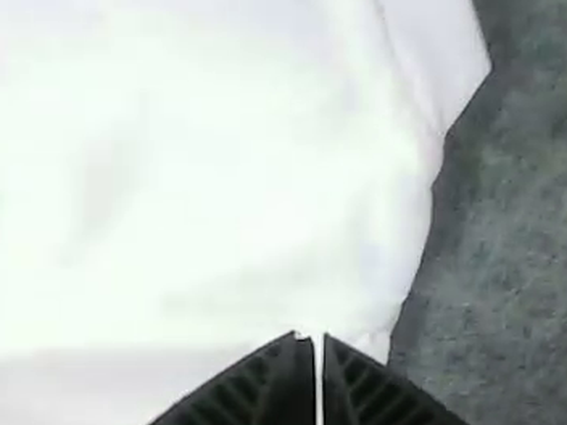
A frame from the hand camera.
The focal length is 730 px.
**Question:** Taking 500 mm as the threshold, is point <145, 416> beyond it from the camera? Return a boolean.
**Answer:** False

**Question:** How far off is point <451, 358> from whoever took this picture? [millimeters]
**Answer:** 190 mm

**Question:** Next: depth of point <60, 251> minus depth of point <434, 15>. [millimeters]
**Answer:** 35 mm

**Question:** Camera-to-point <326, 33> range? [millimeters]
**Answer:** 161 mm

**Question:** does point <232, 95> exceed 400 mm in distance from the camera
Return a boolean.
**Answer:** False

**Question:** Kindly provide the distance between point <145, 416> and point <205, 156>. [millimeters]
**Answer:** 80 mm

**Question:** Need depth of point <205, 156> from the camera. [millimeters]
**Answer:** 178 mm

